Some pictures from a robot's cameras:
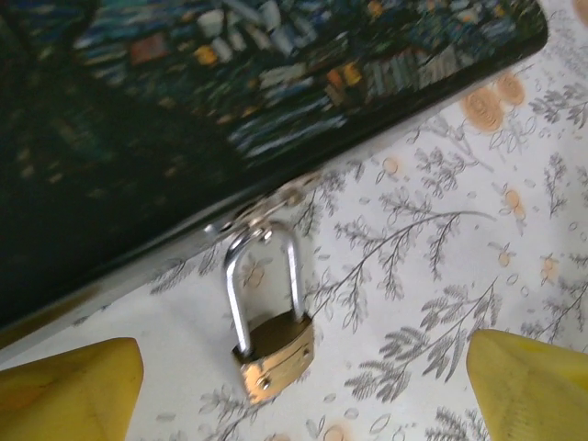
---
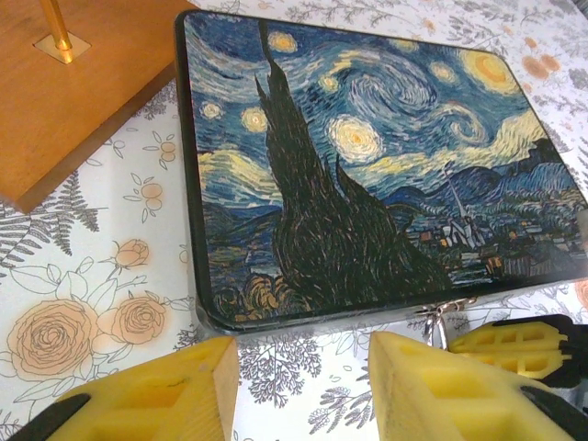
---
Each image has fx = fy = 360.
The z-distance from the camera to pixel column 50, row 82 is 0.231 m.
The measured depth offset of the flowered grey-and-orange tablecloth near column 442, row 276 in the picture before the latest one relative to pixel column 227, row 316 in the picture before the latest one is 0.048 m.
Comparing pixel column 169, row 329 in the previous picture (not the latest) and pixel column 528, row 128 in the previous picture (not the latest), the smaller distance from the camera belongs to pixel column 169, row 329 in the previous picture (not the latest).
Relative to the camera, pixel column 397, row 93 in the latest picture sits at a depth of 0.216 m.
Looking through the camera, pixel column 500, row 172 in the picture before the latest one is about 0.226 m away.
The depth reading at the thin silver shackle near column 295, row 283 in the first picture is 0.147 m.
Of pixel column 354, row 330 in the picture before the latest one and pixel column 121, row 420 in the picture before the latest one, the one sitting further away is pixel column 354, row 330 in the picture before the latest one.
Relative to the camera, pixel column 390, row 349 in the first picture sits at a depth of 0.163 m.
